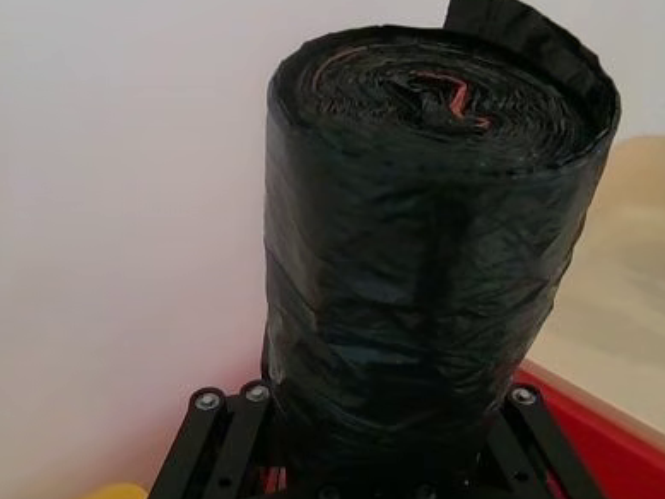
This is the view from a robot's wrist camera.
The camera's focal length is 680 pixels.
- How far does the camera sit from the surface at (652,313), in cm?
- roughly 52.4 centimeters
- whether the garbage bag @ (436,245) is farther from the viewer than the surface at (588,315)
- no
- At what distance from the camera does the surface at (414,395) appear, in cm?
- roughly 10.5 centimeters
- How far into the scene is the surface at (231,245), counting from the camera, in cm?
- roughly 31.3 centimeters
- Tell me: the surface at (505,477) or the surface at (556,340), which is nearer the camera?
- the surface at (505,477)
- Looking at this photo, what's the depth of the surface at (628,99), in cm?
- roughly 63.0 centimeters
